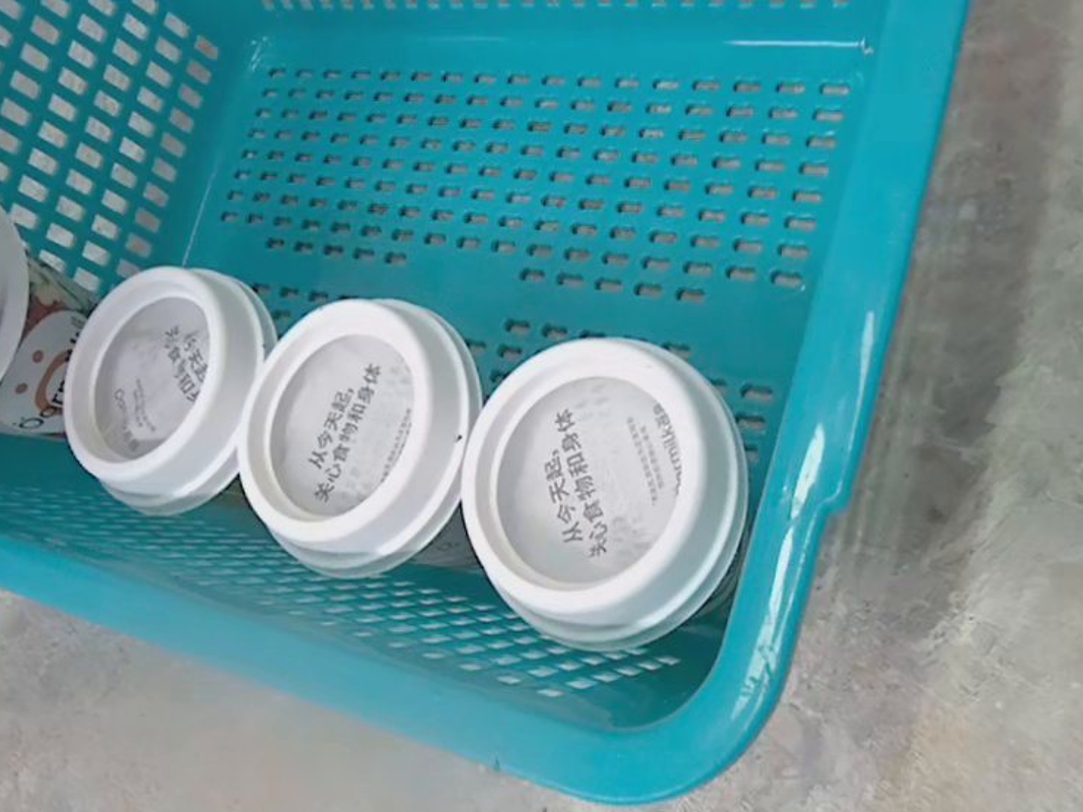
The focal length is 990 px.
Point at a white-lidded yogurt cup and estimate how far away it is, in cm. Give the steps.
Position in the image: (182, 332)
Endpoints: (130, 503), (195, 269)
Apparent size = √((195 − 130)² + (503 − 269)²) = 243 px
Actual size ≈ 6.8 cm
Distance = focal length × actual size / apparent size = 990 × 6.8 / 243 = 27.7 cm
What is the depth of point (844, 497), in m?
0.189
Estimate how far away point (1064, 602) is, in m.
0.268
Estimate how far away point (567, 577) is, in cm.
23.7
